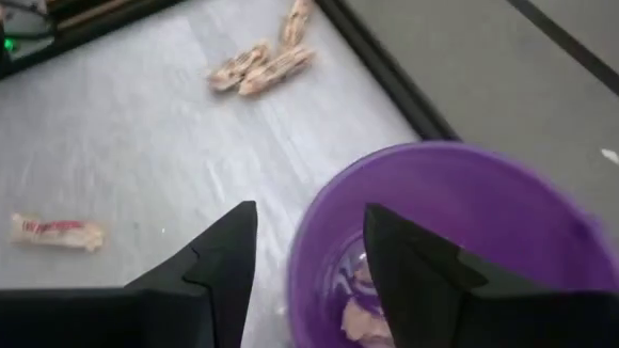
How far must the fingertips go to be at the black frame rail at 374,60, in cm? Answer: 26.6
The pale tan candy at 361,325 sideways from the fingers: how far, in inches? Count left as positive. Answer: -1.9
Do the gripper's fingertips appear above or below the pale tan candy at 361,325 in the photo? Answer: above
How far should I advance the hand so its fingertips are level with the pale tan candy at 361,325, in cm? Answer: 9.8
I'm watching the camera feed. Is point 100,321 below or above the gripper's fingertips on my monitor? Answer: below
